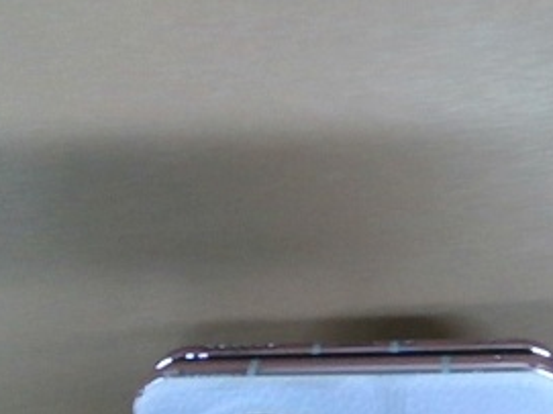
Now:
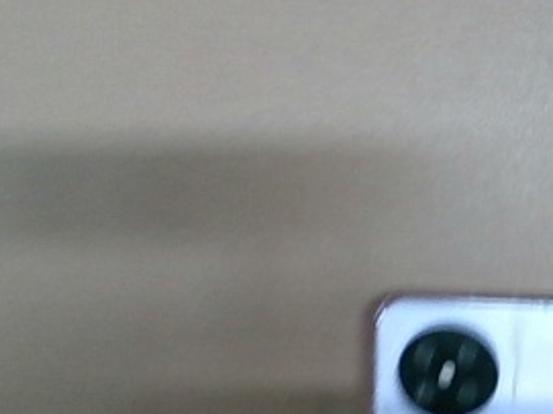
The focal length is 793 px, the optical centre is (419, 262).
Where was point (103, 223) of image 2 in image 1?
[8, 184]
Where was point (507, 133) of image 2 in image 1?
out of view
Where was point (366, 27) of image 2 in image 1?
out of view
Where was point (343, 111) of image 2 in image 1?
out of view
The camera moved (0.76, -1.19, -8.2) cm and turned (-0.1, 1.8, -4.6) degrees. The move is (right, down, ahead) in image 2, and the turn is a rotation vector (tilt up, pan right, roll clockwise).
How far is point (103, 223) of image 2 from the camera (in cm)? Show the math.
In image 1: (8, 184)
Lens distortion: small
With the camera's turn undone = (8, 184) rotated by (0.1, -1.8, 4.6) degrees = (-16, 147)
Shift in x = -16 - 103 = -119 px
Pixels from centre = -16 - 419 = -435 px
Depth = (focal length × move right - pixels from centre × move ahead) / shift = (793 × 0.76 - (-435) × (-8.2)) / (-119) = (602.68 - 3567) / (-119) = -2964.32 / (-119) = 24.9 cm
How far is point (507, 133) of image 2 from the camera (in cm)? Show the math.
In image 1: out of view, so can't triangulate
Depth ≈ 25.1 cm
